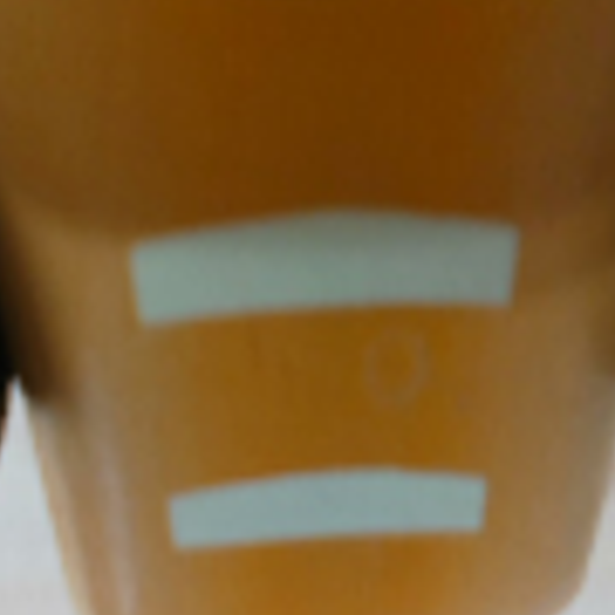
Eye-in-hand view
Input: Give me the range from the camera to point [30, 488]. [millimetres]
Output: I'd estimate 236 millimetres.
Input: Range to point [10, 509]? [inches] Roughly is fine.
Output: Somewhere near 9 inches.
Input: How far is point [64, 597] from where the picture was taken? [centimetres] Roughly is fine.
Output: Depth: 26 centimetres.
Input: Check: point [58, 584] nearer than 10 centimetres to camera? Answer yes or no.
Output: No.
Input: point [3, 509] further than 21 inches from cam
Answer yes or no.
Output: No.
